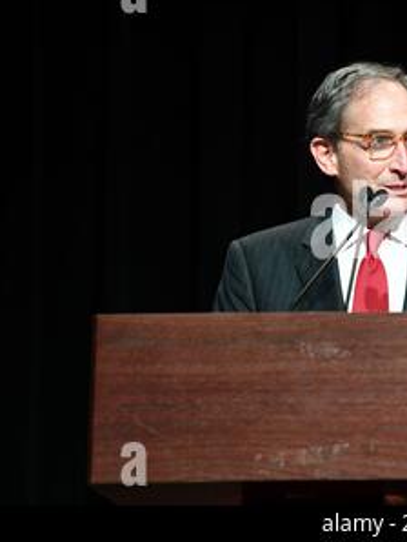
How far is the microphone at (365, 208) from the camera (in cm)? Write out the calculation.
Opposite edges: (371, 186), (291, 309)
Actual size across the view ≈ 23.2 cm
Apparent size = sqrt((371 - 291)^2 + (309 - 186)^2) = 147 px
Focal length ≈ 3060 px
Distance from the camera = focal length * actual size / apparent size = 3060 * 23.2 / 147 = 482.9 cm
